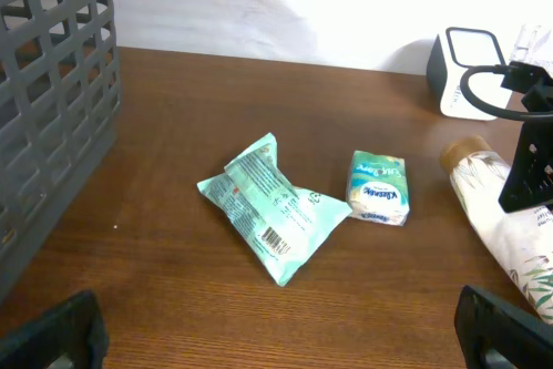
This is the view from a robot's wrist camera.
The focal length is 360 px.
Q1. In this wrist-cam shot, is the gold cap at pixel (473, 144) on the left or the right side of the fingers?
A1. right

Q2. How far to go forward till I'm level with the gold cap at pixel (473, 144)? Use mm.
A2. 245

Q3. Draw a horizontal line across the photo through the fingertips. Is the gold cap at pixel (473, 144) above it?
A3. yes

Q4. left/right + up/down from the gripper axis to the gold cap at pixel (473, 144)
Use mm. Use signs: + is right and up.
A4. 180, -45

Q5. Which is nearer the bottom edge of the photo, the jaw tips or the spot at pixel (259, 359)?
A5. the spot at pixel (259, 359)

